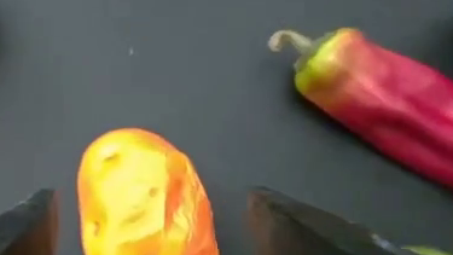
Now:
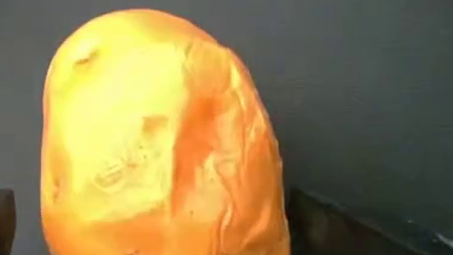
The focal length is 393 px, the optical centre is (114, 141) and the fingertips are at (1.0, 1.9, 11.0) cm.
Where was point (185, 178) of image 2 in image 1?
[169, 218]
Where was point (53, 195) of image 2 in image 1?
[94, 231]
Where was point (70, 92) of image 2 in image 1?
[104, 174]
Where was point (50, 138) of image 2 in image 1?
[90, 200]
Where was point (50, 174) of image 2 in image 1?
[89, 221]
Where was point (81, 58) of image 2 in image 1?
[108, 157]
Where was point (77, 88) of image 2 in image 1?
[108, 173]
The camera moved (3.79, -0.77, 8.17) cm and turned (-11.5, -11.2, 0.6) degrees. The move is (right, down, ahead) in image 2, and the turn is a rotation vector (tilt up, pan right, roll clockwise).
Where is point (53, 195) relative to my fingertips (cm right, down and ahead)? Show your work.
Same point in image 1: (94, 231)
Lens distortion: small
Without the rotation = (94, 231) rotated by (11.5, 11.2, -0.6) degrees = (172, 151)
Disparity in x = 172 - 53 = 119 px
Pixels from centre = 172 - 114 = 58 px
Depth = (focal length · move right - pixels from centre · move ahead) / disparity = (393 · 3.79 - 58 · 8.17) / 119 = (1489.47 - 473.86) / 119 = 1015.61 / 119 = 8.5 cm
Right of the camera = (x - centre x) · depth / focal length = (53 - 114) · 8.5 / 393 = -1.3 cm
Down from the camera = (y - centre y) · depth / focal length = (195 - 141) · 8.5 / 393 = 1.2 cm
From the fingertips = (right, down, depth) - fingertips = (-1.3, 1.2, 8.5) - (1.0, 1.9, 11.0) = (-2.3, -0.7, -2.5) cm
Would the fingertips close on that exact spot? maybe
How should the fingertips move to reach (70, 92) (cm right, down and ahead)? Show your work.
Same point in image 1: (104, 174)
Lens distortion: small
Without the rotation = (104, 174) rotated by (11.5, 11.2, -0.6) degrees = (182, 94)
Disparity in x = 182 - 70 = 112 px
Pixels from centre = 182 - 114 = 68 px
Depth = (focal length · move right - pixels from centre · move ahead) / disparity = (393 · 3.79 - 68 · 8.17) / 112 = (1489.47 - 555.56) / 112 = 933.91 / 112 = 8.3 cm
Right of the camera = (x - centre x) · depth / focal length = (70 - 114) · 8.3 / 393 = -0.9 cm
Down from the camera = (y - centre y) · depth / focal length = (92 - 141) · 8.3 / 393 = -1.0 cm
From the fingertips = (right, down, depth) - fingertips = (-0.9, -1.0, 8.3) - (1.0, 1.9, 11.0) = (-1.9, -2.9, -2.7) cm
Would the fingertips close on that exact spot? no
